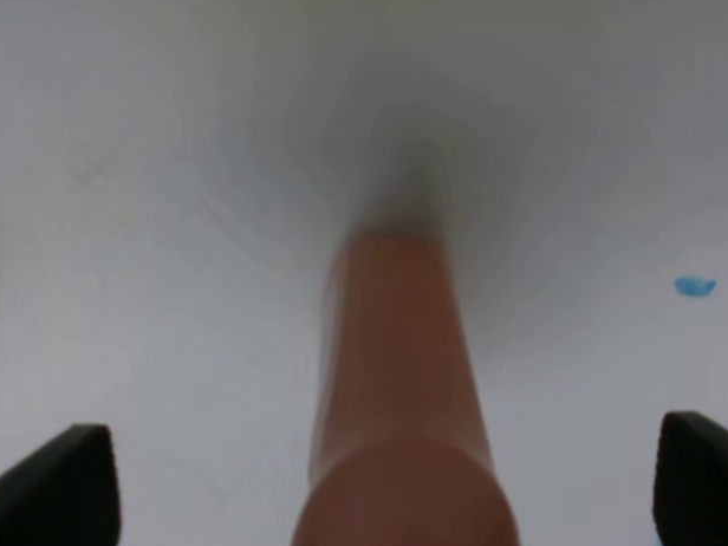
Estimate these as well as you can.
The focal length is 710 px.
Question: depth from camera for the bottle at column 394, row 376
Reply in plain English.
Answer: Looks like 0.111 m.

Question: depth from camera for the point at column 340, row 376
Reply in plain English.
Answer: Looks like 0.118 m.

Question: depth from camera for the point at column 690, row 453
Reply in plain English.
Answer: Looks like 0.107 m.

